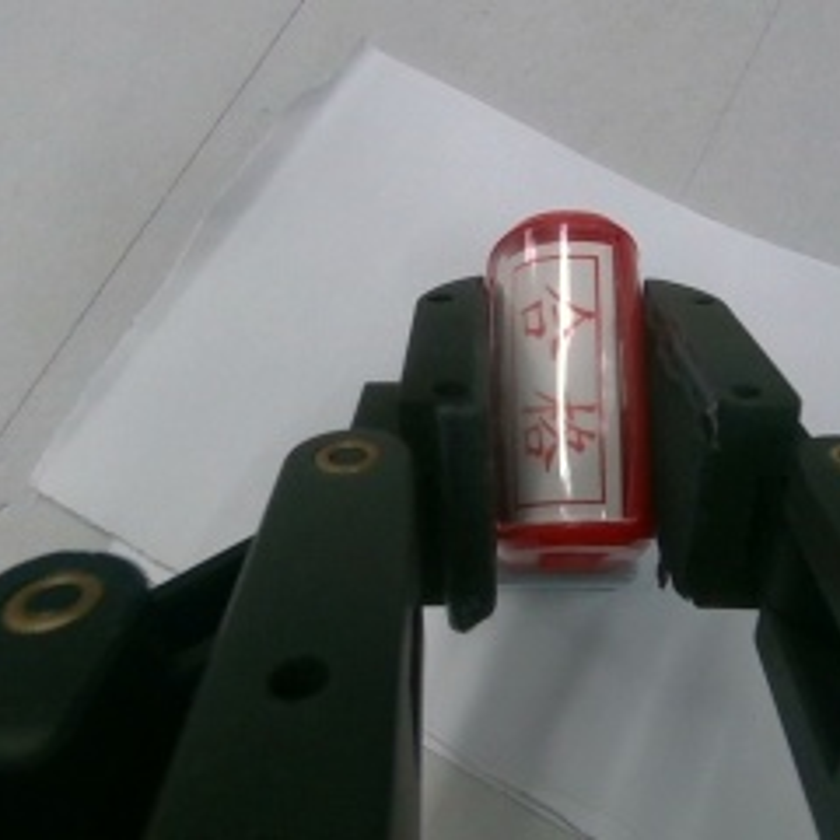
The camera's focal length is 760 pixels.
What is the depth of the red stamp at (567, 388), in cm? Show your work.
True size ~ 5.1 cm
Edges: (559, 211), (577, 567)
Size in pixels = sqrt((577 - 559)**2 + (567 - 211)**2) = 356 px
Depth = focal length * true size / size in pixels = 760 * 5.1 / 356 = 10.9 cm
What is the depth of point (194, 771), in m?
0.05
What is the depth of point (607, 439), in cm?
10.2
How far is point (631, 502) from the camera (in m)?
0.10
